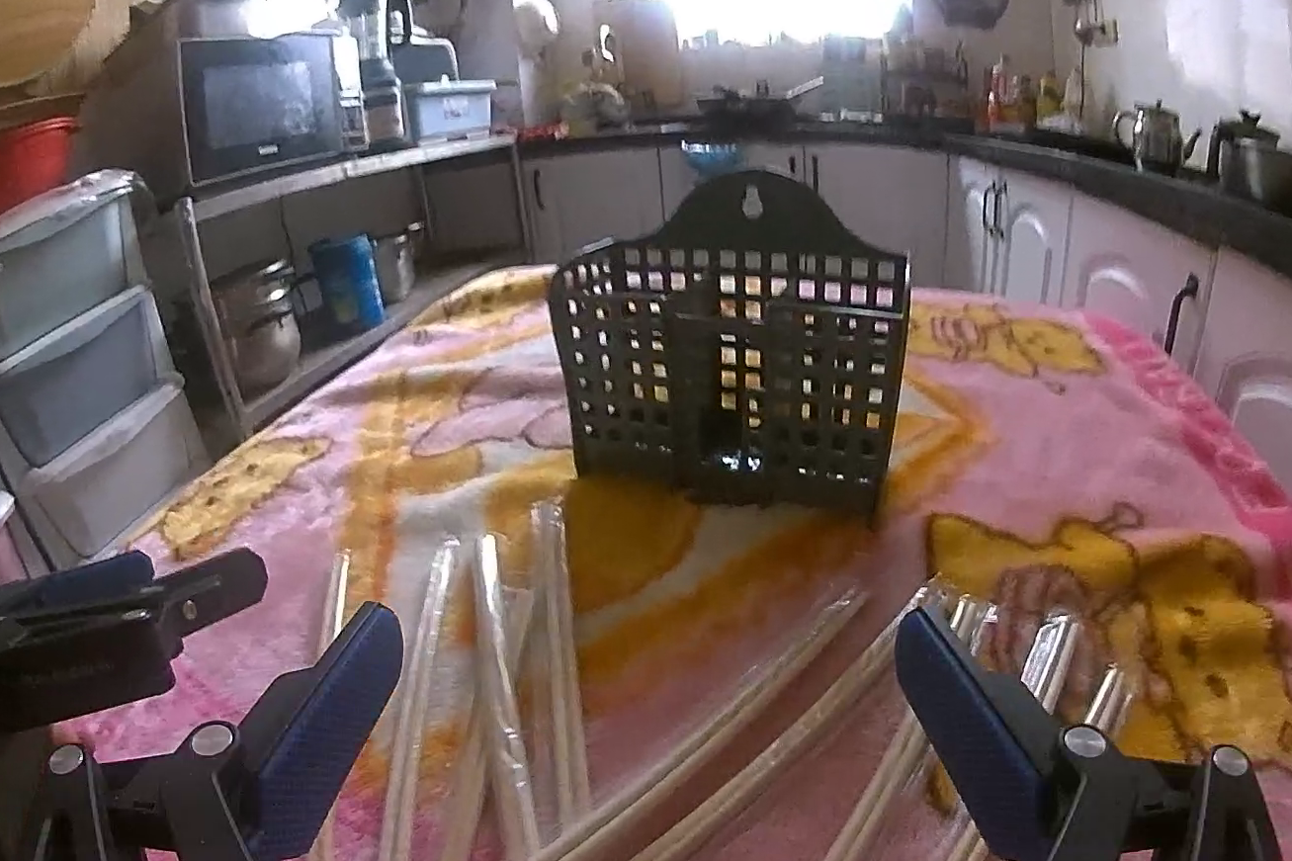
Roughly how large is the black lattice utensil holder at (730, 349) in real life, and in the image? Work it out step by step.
Actual size ≈ 17.9 cm
Opposite edges: (710, 500), (741, 172)
Size in pixels = √((741 − 710)² + (500 − 172)²) = 329 px
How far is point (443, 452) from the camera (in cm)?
38.1
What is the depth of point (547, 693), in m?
0.21
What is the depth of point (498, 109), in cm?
169.6
